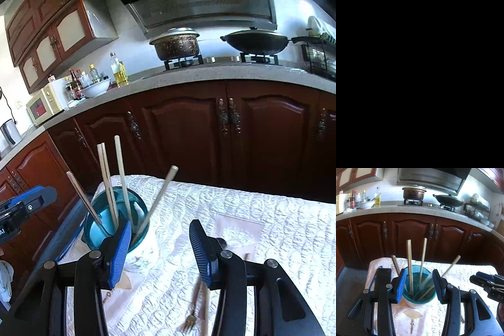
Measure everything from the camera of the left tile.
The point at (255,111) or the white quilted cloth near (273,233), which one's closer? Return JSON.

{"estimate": "white quilted cloth near (273,233)"}

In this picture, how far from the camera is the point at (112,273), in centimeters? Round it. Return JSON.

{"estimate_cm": 6}

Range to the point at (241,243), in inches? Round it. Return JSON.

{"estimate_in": 10}

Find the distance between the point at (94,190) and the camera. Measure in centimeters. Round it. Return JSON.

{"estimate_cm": 123}

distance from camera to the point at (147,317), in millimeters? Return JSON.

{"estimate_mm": 183}

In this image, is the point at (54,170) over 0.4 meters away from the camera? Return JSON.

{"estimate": true}

